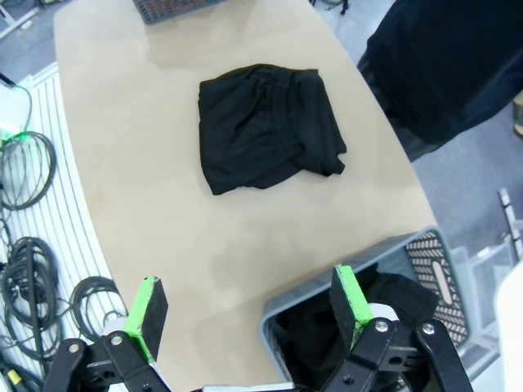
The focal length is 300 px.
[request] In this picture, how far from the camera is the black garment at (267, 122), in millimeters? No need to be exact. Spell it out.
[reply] four hundred eighty-five millimetres
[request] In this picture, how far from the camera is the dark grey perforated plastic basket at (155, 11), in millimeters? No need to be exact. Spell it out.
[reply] five hundred fifteen millimetres
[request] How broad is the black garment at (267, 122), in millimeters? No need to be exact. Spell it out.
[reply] two hundred forty millimetres
